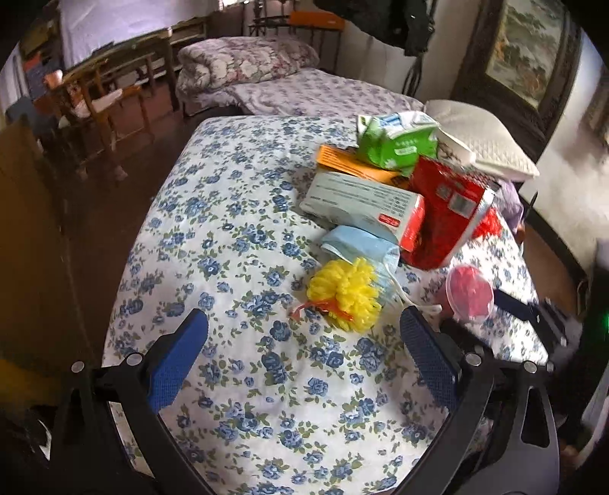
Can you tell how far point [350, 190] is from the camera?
196mm

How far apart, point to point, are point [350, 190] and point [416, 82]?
1416mm

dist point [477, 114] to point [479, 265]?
856mm

